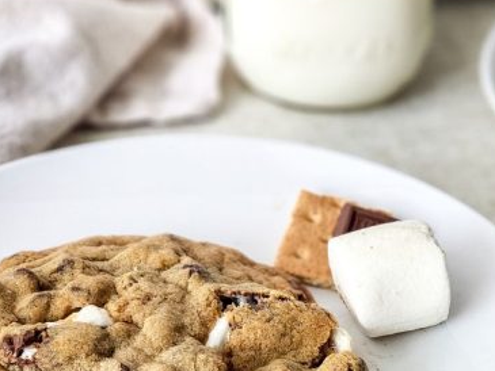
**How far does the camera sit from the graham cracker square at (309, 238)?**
45.2 centimeters.

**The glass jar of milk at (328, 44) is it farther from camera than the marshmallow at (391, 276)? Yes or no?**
Yes.

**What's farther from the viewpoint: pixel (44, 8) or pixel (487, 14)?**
Pixel (487, 14).

